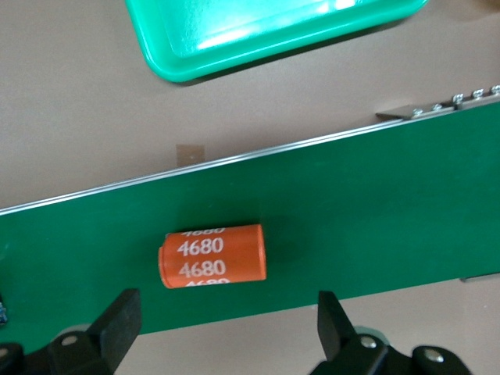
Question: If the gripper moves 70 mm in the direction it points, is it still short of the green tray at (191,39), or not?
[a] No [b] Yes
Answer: [b]

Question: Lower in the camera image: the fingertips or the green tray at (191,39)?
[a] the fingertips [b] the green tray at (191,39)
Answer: [a]

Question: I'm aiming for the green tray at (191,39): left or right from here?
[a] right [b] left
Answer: [b]

